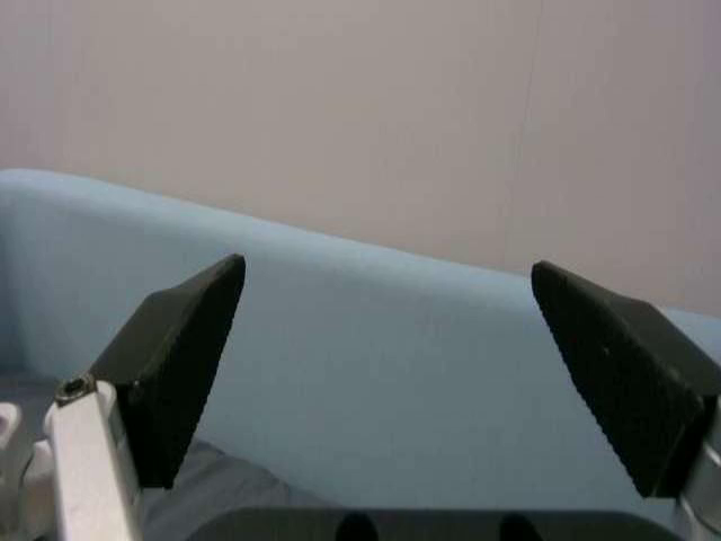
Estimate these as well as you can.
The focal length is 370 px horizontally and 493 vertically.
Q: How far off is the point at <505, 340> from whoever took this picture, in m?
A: Depth: 0.560 m.
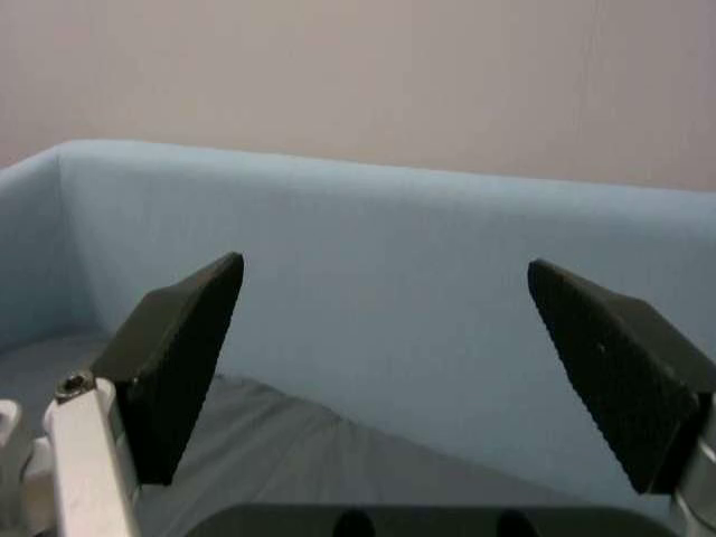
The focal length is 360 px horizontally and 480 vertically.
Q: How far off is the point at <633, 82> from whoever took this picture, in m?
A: Depth: 0.609 m.
